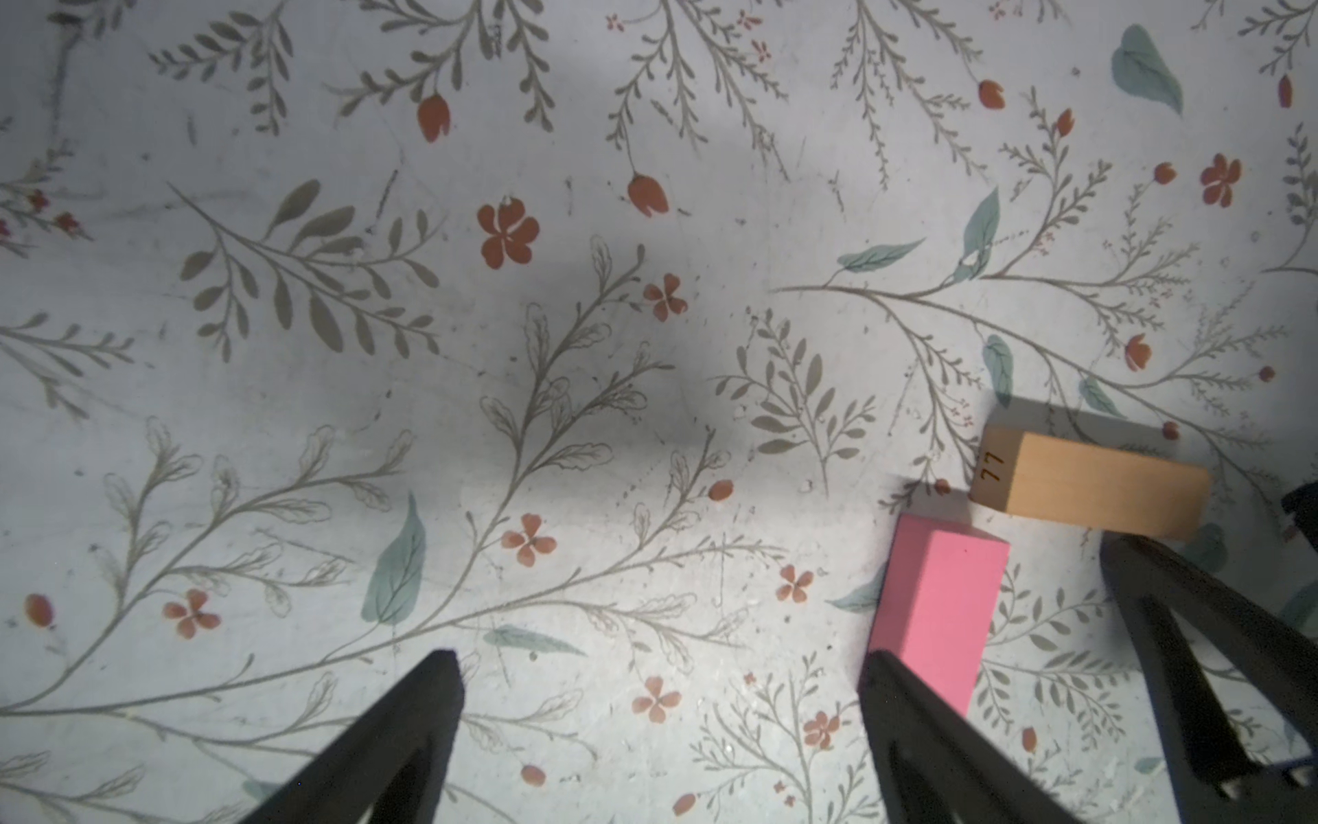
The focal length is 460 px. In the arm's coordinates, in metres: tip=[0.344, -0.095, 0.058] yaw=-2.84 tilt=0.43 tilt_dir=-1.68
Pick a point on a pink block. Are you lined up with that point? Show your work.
Pink block: pixel (944, 562)
Going straight down, the gripper lands at: (633, 580)
Offset right in the image ~ 0.090 m
Offset up in the image ~ 0.004 m
Image right, in the arm's axes = (cos(yaw), sin(yaw)) = (cos(-2.84), sin(-2.84)) = (-0.955, -0.297)
Image up, in the arm's axes = (-sin(yaw), cos(yaw)) = (0.297, -0.955)
Move = offset right * image right + offset up * image up = 0.090 * (-0.955, -0.297) + 0.004 * (0.297, -0.955) = (-0.085, -0.031) m
New position = tip + move = (0.344, -0.095) + (-0.085, -0.031) = (0.259, -0.126) m
Length of the move = sqrt((-0.085)**2 + (-0.031)**2) = 0.090 m
Lined up (within 0.02 m)? 0.090 >= 0.02, so no
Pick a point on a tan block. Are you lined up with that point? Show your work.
Tan block: pixel (1050, 478)
Going straight down, the gripper lands at: (633, 580)
Offset right in the image ~ 0.126 m
Offset up in the image ~ 0.027 m
Image right, in the arm's axes = (cos(yaw), sin(yaw)) = (cos(-2.84), sin(-2.84)) = (-0.955, -0.297)
Image up, in the arm's axes = (-sin(yaw), cos(yaw)) = (0.297, -0.955)
Move = offset right * image right + offset up * image up = 0.126 * (-0.955, -0.297) + 0.027 * (0.297, -0.955) = (-0.112, -0.063) m
New position = tip + move = (0.344, -0.095) + (-0.112, -0.063) = (0.232, -0.158) m
Length of the move = sqrt((-0.112)**2 + (-0.063)**2) = 0.129 m
Lined up (within 0.02 m)? 0.129 >= 0.02, so no
